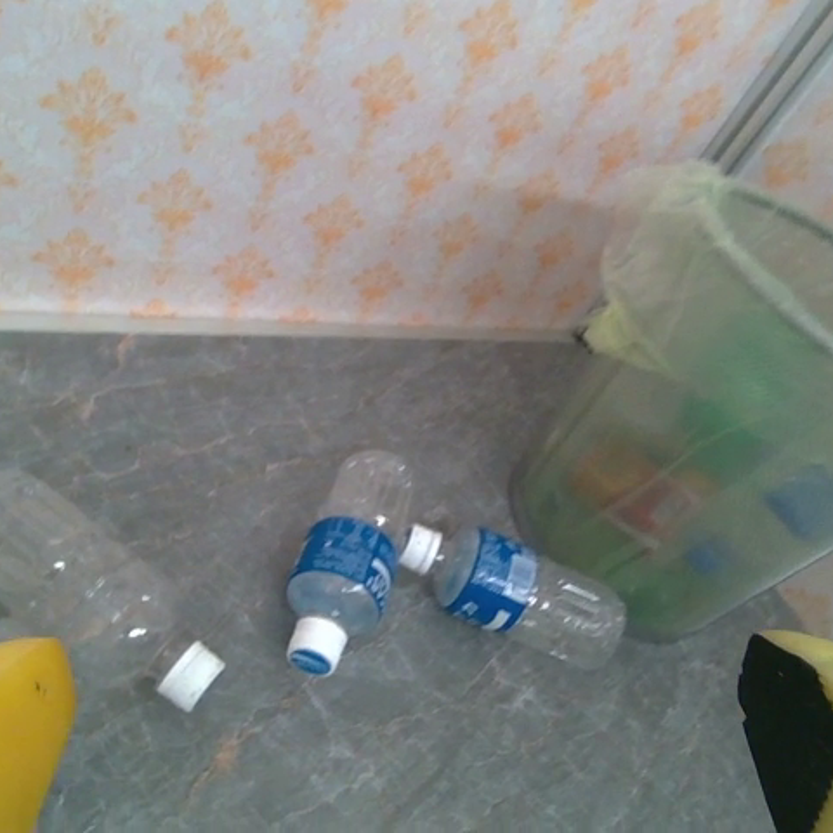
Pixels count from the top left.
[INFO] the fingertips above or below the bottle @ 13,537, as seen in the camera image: Below.
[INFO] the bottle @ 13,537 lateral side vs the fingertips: Left.
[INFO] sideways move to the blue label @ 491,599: Right by 6 centimeters.
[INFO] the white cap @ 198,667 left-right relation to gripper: Left.
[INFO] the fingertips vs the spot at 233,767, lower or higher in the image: Higher.
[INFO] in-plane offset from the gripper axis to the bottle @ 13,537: Left by 20 centimeters, down by 13 centimeters.
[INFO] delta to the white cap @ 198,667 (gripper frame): Left by 10 centimeters, down by 20 centimeters, forward by 19 centimeters.
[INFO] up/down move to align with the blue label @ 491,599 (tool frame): Down by 23 centimeters.
